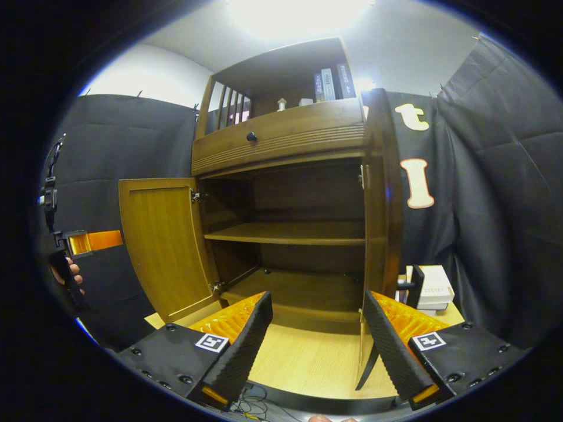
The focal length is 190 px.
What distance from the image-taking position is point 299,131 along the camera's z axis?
396 mm

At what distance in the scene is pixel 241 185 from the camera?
775 mm

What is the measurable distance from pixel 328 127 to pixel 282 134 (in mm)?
111

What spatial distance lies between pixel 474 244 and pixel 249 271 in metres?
1.200

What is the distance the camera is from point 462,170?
643mm

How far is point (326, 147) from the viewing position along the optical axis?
0.375 meters

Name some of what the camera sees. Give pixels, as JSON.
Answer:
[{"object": "light wooden floor board", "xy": [316, 360]}]

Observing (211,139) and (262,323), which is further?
(211,139)

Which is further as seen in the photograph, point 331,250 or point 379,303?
point 331,250

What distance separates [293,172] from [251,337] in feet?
2.345

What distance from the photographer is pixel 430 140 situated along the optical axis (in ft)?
2.428

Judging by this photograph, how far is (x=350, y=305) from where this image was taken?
465mm

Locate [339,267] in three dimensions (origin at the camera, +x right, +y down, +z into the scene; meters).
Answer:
(0.233, 0.268, 0.716)

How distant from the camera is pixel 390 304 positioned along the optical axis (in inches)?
3.74

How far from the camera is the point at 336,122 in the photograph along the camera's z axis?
1.175 feet

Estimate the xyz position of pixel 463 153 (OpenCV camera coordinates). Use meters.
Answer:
(0.978, -0.386, 0.623)

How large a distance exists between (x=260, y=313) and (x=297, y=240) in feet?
1.115

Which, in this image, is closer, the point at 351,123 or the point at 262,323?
the point at 262,323
